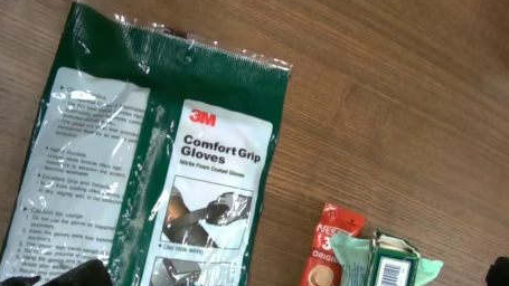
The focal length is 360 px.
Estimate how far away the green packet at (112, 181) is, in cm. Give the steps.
Physical span ≈ 13.4 cm
Edges: (26, 159), (257, 220)
Span in pixels = √((257 - 26)² + (220 - 159)²) = 239 px
Distance = focal length · physical span / span in pixels = 360 · 13.4 / 239 = 20.2 cm
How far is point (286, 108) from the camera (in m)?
0.259
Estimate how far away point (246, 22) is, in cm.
25.3
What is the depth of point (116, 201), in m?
0.205
